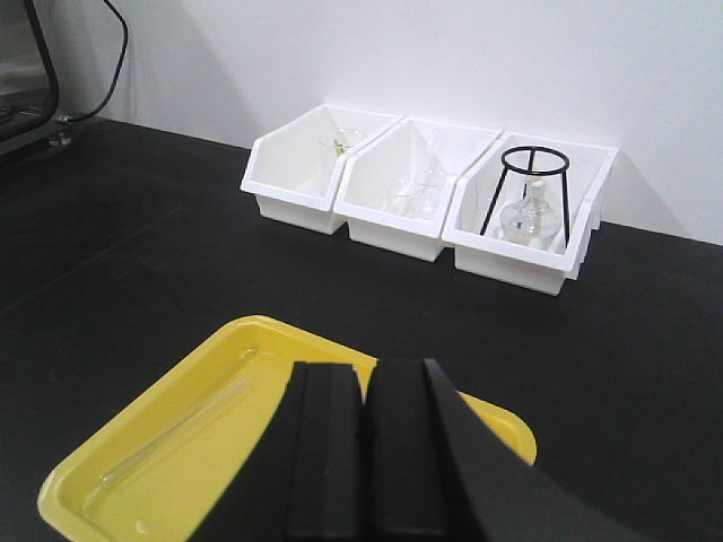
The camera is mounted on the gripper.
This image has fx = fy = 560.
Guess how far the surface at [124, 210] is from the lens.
88.5 centimeters

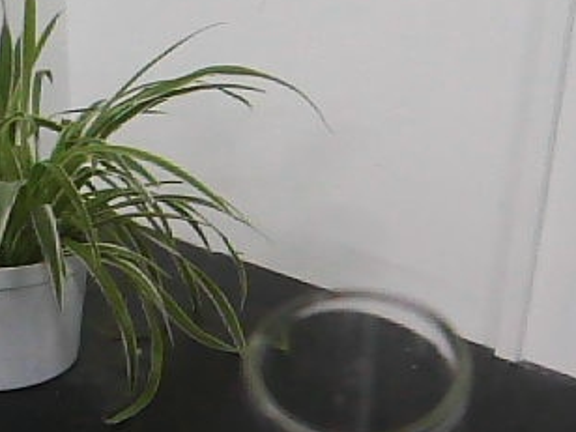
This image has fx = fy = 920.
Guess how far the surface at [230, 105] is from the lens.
115.6 centimeters

